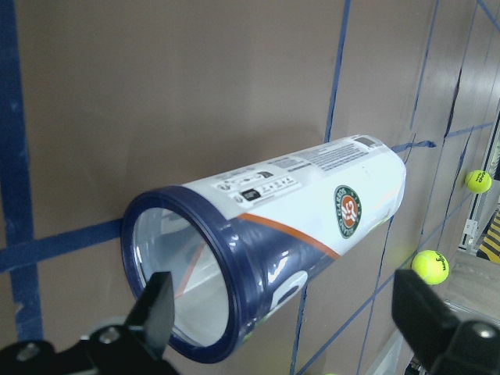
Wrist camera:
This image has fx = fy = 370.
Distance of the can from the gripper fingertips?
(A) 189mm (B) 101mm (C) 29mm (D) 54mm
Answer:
(C)
